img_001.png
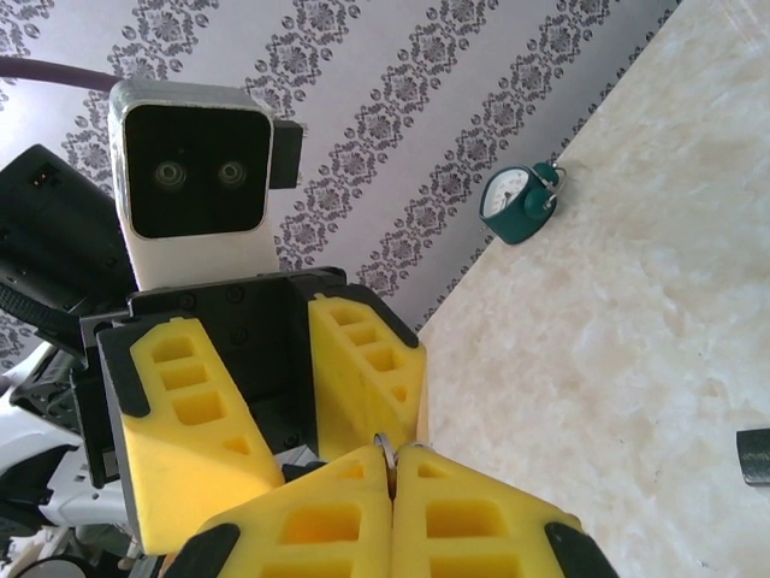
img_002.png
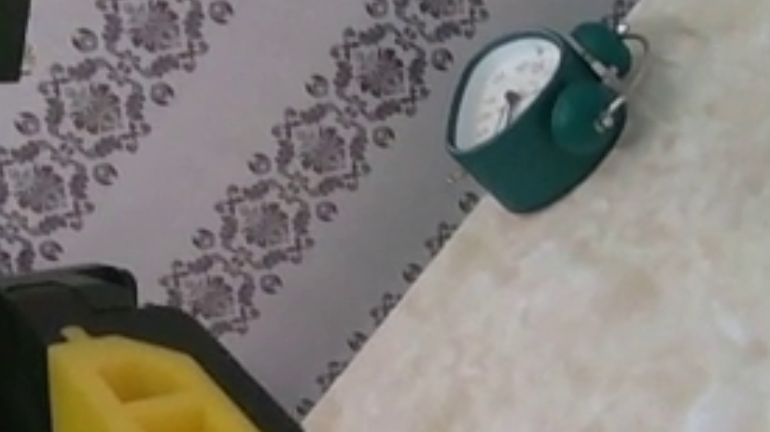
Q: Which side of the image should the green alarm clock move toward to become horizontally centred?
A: left
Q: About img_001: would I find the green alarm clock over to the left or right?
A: right
